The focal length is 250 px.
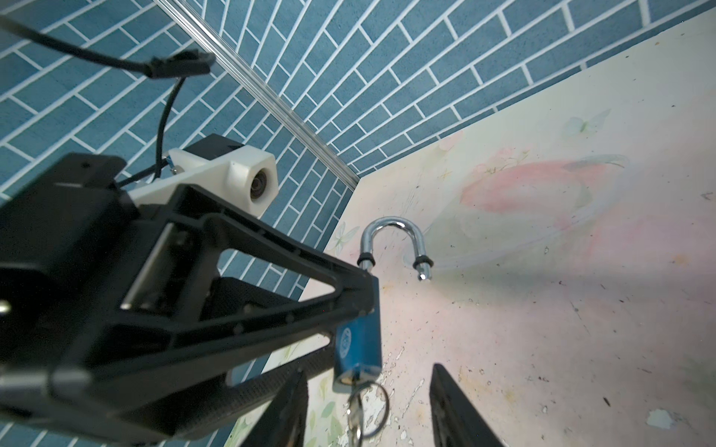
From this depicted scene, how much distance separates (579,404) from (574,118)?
12.31 inches

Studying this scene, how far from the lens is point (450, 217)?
0.384m

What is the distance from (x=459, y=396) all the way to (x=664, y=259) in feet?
0.754

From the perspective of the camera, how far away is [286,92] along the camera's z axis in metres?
0.638

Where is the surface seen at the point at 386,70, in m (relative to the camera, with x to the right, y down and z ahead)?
(0.044, -0.295, 0.488)

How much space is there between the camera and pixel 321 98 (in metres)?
0.609

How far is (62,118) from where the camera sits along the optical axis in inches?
17.20

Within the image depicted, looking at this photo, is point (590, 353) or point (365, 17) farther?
point (365, 17)

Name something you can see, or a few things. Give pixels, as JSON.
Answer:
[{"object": "key", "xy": [354, 420]}]

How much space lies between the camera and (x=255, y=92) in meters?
0.640

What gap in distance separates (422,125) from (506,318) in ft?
1.403

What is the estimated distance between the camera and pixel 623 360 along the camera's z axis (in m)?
0.176

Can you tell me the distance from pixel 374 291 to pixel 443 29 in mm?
453

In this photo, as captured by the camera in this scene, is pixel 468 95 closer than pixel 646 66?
No

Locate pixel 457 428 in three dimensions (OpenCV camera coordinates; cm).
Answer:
(2.4, 4.7, 6.5)

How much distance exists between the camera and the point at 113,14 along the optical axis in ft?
1.621

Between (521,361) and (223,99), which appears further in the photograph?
(223,99)

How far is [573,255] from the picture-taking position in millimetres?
235
